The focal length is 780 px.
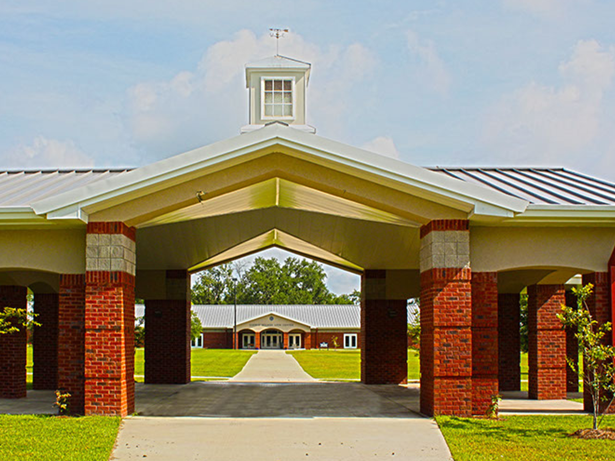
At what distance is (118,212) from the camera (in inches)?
560

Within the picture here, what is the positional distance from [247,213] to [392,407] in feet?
18.6

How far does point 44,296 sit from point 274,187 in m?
8.33

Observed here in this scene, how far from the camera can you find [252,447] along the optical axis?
11860 mm

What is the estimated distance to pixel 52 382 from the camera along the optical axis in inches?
813

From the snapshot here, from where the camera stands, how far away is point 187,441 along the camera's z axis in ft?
40.0

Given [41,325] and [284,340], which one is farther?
[284,340]

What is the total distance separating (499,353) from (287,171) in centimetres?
1062

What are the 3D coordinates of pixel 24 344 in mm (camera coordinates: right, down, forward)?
(-6669, 2699, 18205)

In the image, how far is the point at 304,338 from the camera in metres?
74.6

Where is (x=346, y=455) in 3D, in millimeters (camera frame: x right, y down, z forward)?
(562, 3279, 11419)

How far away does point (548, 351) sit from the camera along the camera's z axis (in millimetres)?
19670

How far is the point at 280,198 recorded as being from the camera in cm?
1721

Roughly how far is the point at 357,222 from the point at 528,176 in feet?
13.4

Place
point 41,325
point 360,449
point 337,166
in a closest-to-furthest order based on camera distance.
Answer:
point 360,449 → point 337,166 → point 41,325

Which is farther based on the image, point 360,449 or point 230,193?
point 230,193

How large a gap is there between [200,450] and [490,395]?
5.95m

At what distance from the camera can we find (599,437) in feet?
41.0

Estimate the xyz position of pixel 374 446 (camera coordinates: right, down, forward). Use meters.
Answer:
(1.03, 3.31, 11.99)

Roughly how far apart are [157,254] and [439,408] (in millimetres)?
10466

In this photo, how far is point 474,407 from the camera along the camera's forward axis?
1465 centimetres

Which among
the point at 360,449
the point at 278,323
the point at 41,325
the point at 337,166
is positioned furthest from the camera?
the point at 278,323

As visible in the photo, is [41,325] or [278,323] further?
[278,323]
